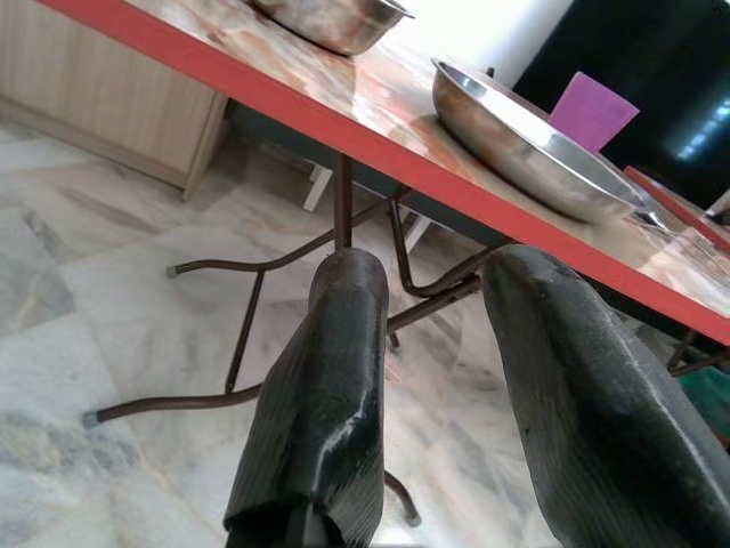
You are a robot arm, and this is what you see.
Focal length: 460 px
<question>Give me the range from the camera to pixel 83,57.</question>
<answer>1.094 metres</answer>
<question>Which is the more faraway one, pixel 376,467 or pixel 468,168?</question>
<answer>pixel 468,168</answer>
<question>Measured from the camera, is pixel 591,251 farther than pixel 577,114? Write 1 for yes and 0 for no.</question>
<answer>0</answer>
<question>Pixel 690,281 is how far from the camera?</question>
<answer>0.348 metres</answer>
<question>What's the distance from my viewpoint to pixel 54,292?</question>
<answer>0.893 metres</answer>
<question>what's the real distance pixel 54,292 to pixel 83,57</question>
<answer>0.594 metres</answer>
